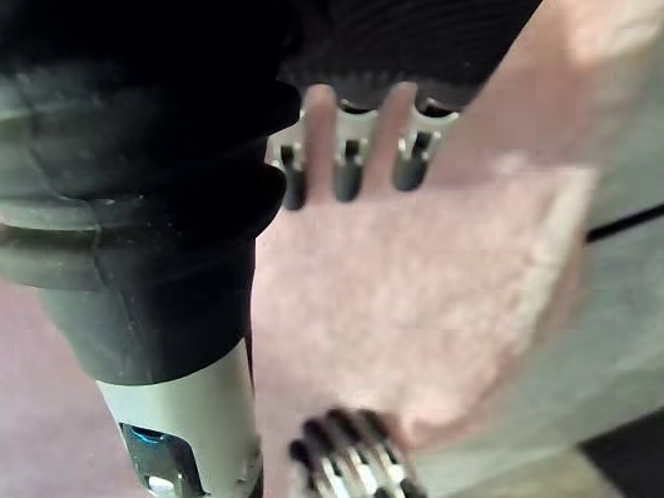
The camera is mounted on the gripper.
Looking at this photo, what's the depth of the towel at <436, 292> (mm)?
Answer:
246 millimetres
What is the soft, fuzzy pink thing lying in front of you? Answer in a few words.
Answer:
A pink cloth, like a towel.
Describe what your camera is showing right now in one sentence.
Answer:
A fuzzy pink cloth lies on a grey surface, with black and silver robotic fingers above and below it and a black ribbed sleeve over a pale robot part on the left.
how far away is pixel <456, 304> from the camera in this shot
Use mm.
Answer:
254 millimetres
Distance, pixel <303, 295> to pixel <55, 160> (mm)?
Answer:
187 millimetres
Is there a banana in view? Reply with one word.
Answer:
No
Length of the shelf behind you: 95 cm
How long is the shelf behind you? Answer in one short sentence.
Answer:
The shelf behind me is 95 cm long.
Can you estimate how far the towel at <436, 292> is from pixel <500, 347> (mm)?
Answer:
78 millimetres
